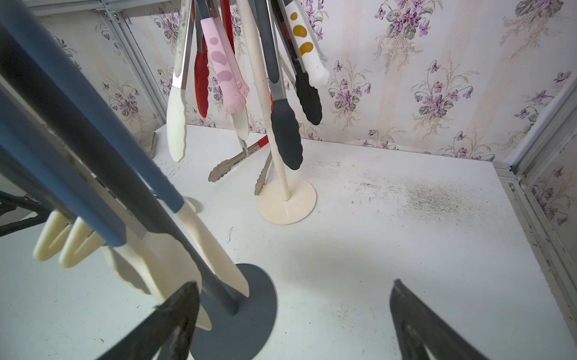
the dark grey rack at pixel (x=256, y=317) observed depth (inches) = 12.1
point (x=400, y=344) vs point (x=248, y=243) farther = point (x=248, y=243)
camera range to point (x=529, y=263) (inches) = 12.7
point (x=302, y=313) or point (x=416, y=168) farther away = point (x=416, y=168)
